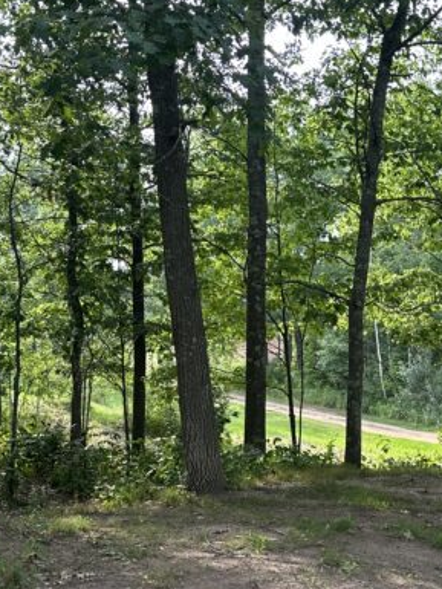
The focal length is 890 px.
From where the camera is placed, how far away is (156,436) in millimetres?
13806

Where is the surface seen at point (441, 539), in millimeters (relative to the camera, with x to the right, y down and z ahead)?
(1942, 2160, 7705)

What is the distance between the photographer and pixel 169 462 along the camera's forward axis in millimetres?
10462

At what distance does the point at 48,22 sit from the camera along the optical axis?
6057 millimetres

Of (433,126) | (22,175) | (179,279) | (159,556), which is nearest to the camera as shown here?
(159,556)

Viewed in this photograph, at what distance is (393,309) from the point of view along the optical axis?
14.4m

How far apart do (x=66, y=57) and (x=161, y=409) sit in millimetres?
9627

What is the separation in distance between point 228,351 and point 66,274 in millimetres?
4403

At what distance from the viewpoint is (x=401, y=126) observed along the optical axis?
13.9 meters

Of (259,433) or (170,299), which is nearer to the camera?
(170,299)

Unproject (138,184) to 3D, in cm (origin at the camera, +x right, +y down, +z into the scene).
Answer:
(-109, -144, 1177)

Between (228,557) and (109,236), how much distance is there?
6.15m

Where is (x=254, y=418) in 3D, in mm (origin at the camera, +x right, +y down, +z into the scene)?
(458, 1694, 12000)

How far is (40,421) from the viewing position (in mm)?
13989

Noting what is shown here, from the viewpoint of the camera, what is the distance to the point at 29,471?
1100cm

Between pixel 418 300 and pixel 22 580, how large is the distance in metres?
10.2

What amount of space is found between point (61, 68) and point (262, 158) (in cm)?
505

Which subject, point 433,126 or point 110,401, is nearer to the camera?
point 433,126

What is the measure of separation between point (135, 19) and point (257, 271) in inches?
235

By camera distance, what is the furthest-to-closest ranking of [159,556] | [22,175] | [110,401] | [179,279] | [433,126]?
1. [110,401]
2. [433,126]
3. [22,175]
4. [179,279]
5. [159,556]

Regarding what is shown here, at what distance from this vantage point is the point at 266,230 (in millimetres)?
12456

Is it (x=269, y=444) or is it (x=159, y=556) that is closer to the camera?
(x=159, y=556)

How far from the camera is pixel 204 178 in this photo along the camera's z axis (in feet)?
42.8
